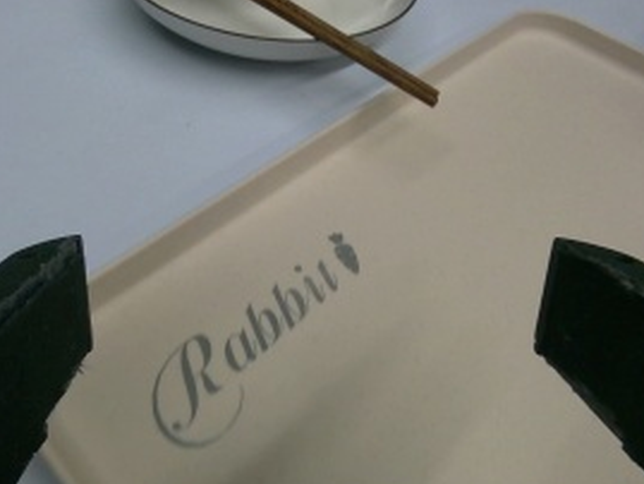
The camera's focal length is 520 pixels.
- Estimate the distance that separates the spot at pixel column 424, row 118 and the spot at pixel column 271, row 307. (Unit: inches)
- Approx. 5.7 in
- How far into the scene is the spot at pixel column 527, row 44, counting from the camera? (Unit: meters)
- Approx. 0.348 m
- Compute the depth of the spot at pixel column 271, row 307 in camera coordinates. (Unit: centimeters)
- Approx. 19.7 cm
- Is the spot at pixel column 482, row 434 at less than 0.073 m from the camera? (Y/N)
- N
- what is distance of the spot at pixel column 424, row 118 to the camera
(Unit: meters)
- Approx. 0.282 m
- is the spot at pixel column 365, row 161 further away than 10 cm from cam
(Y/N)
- Y
